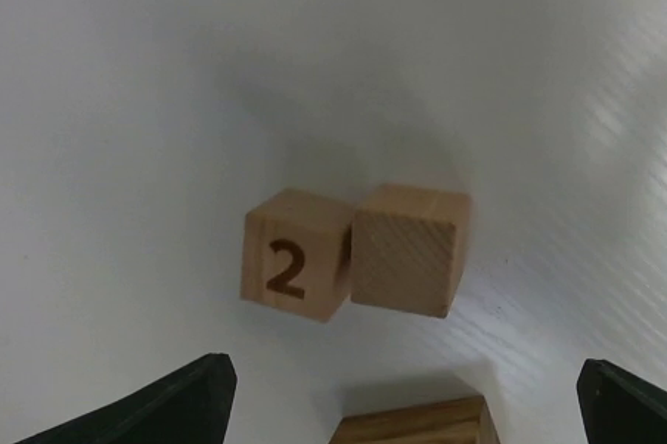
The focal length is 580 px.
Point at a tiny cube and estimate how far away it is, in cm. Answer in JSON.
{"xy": [409, 229], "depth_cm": 16.4}
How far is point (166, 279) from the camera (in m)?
0.225
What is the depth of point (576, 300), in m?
0.191
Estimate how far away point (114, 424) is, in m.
0.096
